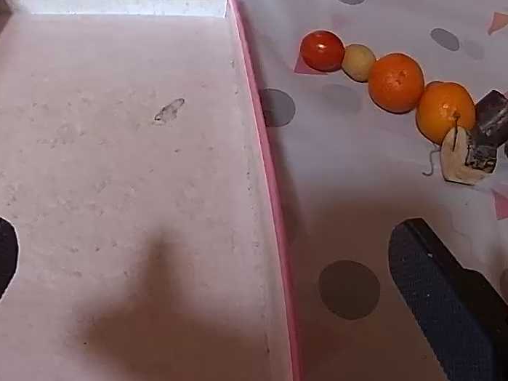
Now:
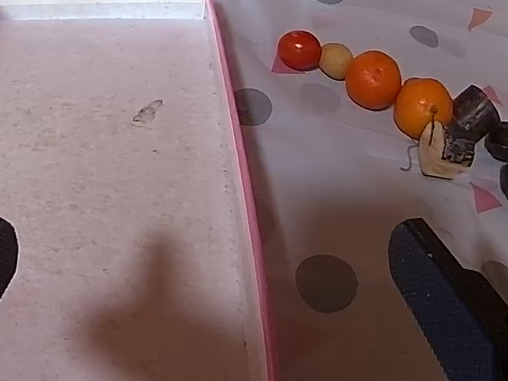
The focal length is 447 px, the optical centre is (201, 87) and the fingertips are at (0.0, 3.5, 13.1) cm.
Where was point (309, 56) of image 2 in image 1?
[332, 57]
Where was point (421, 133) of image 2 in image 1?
[444, 138]
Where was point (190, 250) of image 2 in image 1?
[211, 252]
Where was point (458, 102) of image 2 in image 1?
[480, 107]
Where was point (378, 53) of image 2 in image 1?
[401, 56]
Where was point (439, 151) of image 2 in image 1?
[462, 157]
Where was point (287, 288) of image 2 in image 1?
[310, 293]
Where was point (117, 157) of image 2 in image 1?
[137, 155]
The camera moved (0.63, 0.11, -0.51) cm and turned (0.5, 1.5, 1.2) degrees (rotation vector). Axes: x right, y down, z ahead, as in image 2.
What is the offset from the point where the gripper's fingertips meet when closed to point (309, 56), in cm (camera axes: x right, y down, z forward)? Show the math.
Match in image 1: (332, 57)
Lens distortion: too large to triangulate
Depth ≈ 30.8 cm
Right of the camera ≈ 7.7 cm
Down from the camera ≈ -2.2 cm
From the fingertips = (right, down, depth) − fingertips = (7.7, -2.2, 30.8) − (0.0, 3.5, 13.1) = (7.7, -5.7, 17.7) cm
Would the fingertips close on that exact spot? no
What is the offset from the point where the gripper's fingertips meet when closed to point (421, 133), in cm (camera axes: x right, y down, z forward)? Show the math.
Match in image 1: (444, 138)
Lens distortion: too large to triangulate
Depth ≈ 25.9 cm
Right of the camera ≈ 14.1 cm
Down from the camera ≈ 2.9 cm
From the fingertips = (right, down, depth) − fingertips = (14.1, 2.9, 25.9) − (0.0, 3.5, 13.1) = (14.1, -0.6, 12.8) cm
Would the fingertips close on that exact spot? no
